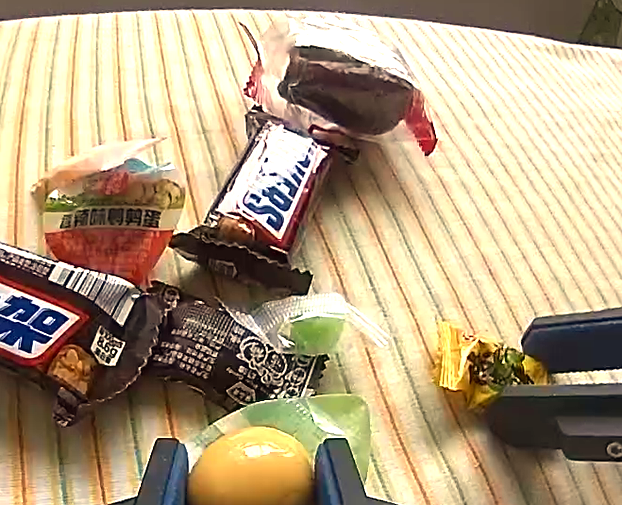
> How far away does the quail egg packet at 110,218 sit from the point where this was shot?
around 0.150 meters
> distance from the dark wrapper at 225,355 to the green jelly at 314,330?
around 0.024 meters
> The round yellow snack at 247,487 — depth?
around 0.106 meters
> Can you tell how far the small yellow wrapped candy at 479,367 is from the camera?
around 0.152 meters
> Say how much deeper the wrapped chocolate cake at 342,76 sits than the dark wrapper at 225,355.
around 0.060 meters
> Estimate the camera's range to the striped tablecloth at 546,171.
around 0.243 meters
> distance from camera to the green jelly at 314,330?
around 0.146 meters
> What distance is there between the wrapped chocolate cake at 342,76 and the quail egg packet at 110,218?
around 0.097 meters
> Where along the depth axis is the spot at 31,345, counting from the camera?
around 0.120 meters
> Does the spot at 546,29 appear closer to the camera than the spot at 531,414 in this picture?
no
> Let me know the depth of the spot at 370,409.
around 0.148 meters
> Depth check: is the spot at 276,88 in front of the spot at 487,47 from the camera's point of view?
yes
